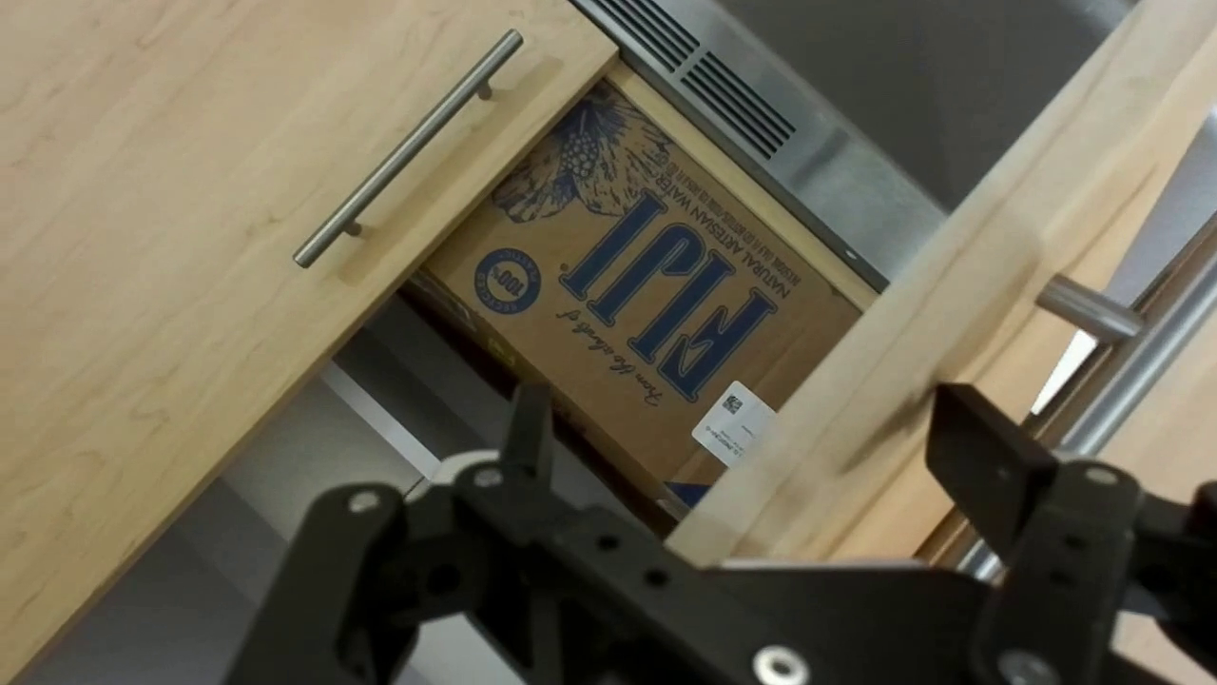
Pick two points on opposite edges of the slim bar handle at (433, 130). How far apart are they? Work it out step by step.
Physical size ≈ 19.8 cm
Opposite edges: (303, 267), (522, 38)
Apparent size = √((522 − 303)² + (267 − 38)²) = 317 px
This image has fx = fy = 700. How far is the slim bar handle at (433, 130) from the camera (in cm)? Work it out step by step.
Depth = focal length × physical size ÷ apparent size = 700 × 19.8 ÷ 317 = 43.7 cm
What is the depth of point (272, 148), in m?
0.455
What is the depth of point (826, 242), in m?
0.492
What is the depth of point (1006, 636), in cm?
7.4
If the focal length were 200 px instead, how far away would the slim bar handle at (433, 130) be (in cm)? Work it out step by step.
Depth = focal length × physical size ÷ apparent size = 200 × 19.8 ÷ 317 = 12.5 cm
